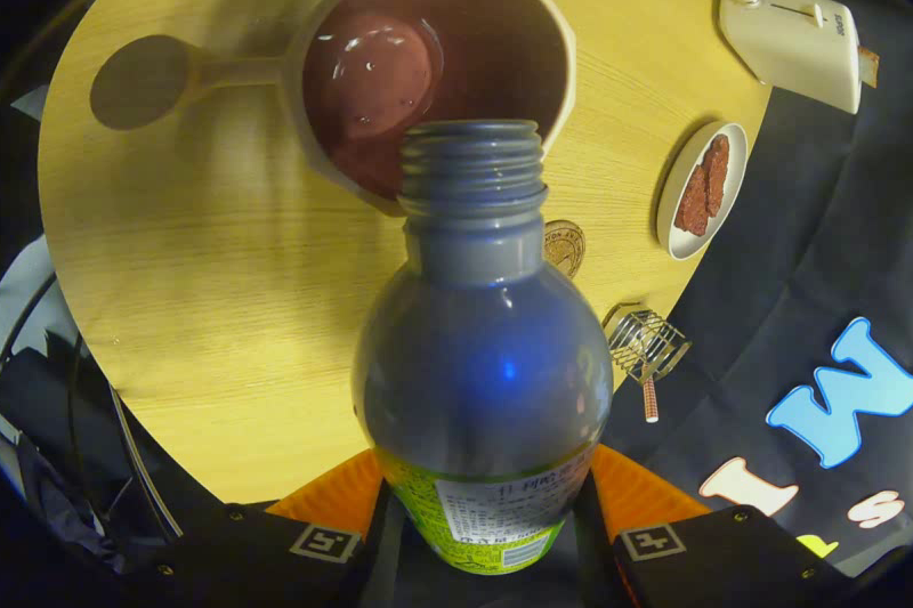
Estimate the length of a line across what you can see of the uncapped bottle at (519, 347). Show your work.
True size ≈ 5.7 cm
Edge pixels: (358, 347), (607, 347)
Size in the image = 607 - 358 = 249 px
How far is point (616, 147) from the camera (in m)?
0.318
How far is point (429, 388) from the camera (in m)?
0.070
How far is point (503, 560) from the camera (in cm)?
11.0
